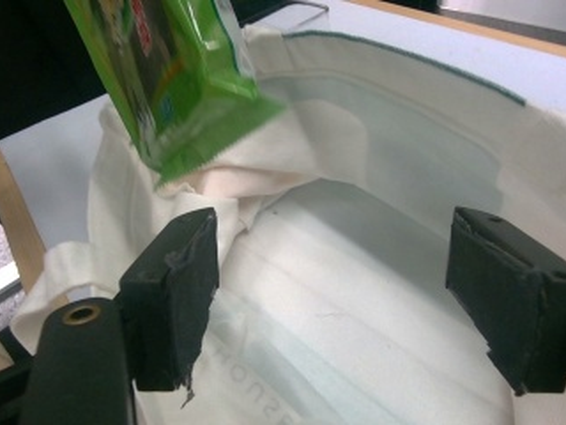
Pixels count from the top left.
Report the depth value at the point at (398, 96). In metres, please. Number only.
0.21
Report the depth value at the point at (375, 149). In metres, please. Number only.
0.26
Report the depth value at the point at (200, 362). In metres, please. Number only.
0.19
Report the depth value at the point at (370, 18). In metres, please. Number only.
0.52
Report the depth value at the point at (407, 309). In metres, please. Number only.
0.23
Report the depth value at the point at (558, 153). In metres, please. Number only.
0.14
